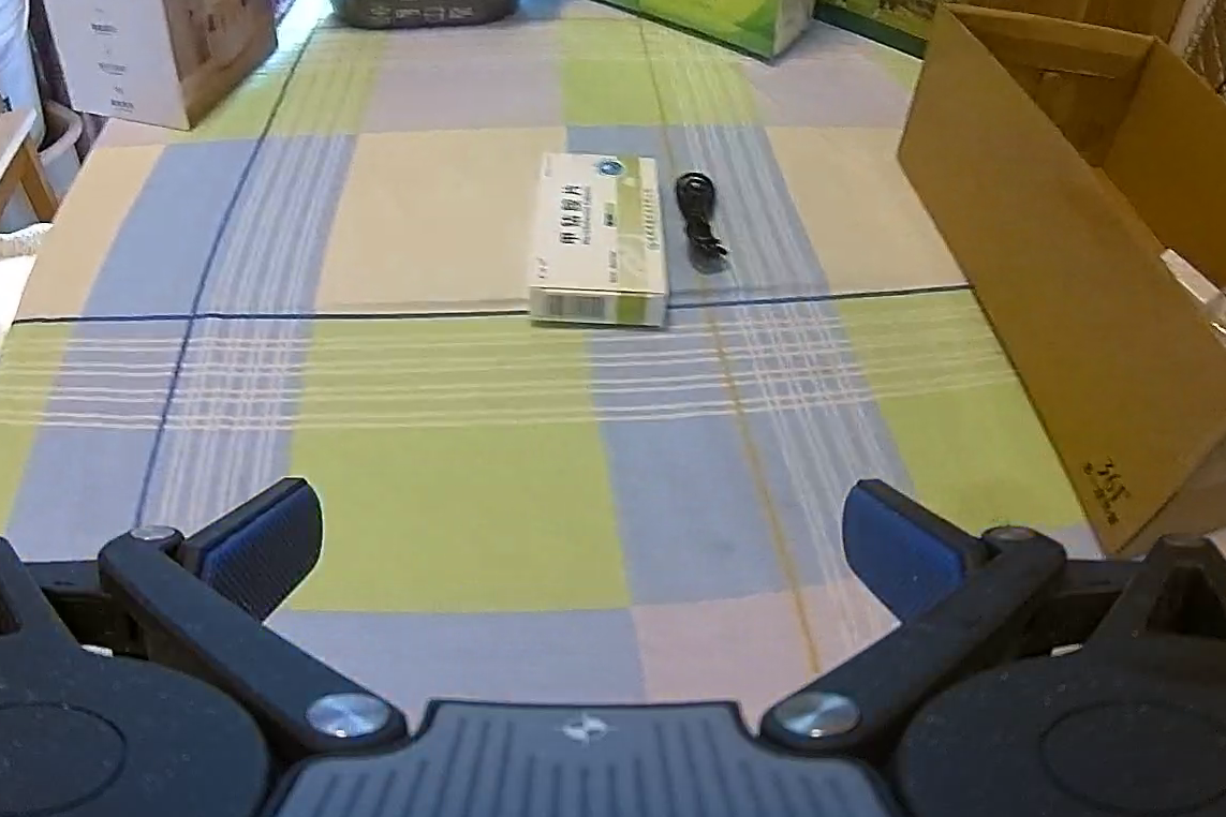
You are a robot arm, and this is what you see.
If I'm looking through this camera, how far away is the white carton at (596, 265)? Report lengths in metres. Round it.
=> The white carton at (596, 265) sits about 0.43 m away.
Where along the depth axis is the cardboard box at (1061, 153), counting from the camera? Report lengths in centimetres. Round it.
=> 36 cm, roughly.
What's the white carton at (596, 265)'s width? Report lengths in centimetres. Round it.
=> Around 7 cm, I'd say.
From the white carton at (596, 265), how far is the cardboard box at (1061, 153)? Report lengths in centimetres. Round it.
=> approx 25 cm
